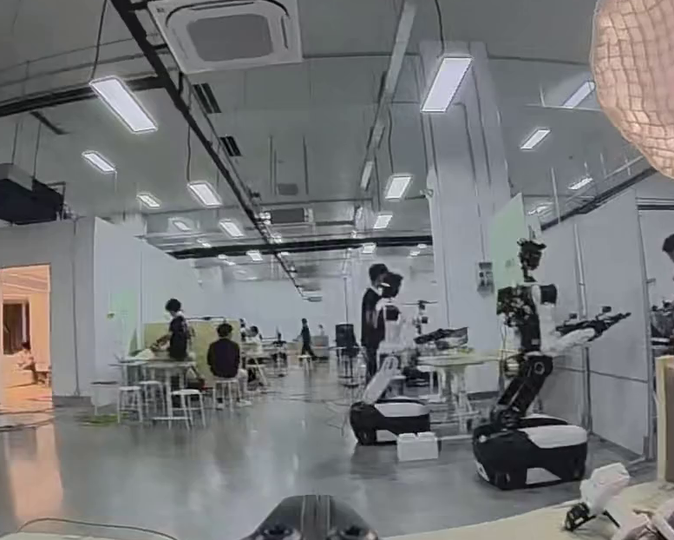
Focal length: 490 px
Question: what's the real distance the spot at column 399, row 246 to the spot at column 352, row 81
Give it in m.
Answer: Around 2.86 meters, point to point.

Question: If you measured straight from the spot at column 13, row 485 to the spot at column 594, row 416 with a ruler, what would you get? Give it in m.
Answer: 4.49 meters

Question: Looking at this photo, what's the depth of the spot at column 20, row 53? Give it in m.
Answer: About 5.63 meters.

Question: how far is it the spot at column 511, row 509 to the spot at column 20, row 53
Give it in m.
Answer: approx 7.73 meters

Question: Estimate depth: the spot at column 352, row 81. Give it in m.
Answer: The spot at column 352, row 81 sits about 7.59 meters away.

